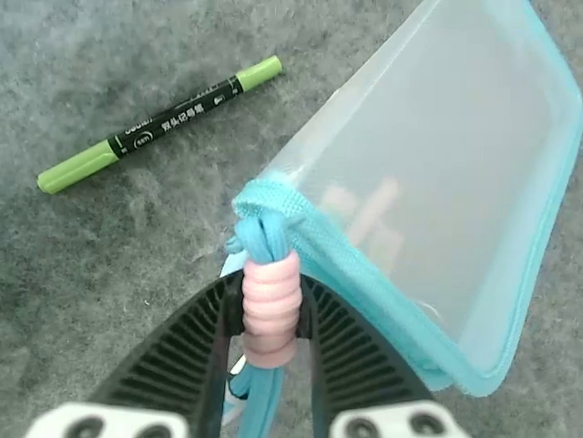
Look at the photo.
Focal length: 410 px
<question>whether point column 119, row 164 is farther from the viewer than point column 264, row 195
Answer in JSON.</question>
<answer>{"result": true}</answer>
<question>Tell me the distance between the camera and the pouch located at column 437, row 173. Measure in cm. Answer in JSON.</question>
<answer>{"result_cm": 23.2}</answer>
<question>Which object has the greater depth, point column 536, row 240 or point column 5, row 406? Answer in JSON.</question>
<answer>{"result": "point column 536, row 240"}</answer>
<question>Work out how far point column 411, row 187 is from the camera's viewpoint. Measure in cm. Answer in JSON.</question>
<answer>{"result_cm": 22.7}</answer>
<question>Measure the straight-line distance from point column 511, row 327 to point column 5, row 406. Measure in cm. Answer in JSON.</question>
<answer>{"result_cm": 27.7}</answer>
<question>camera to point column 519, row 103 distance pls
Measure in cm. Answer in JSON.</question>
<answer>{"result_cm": 25.9}</answer>
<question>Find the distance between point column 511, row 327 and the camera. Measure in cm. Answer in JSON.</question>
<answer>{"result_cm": 23.5}</answer>
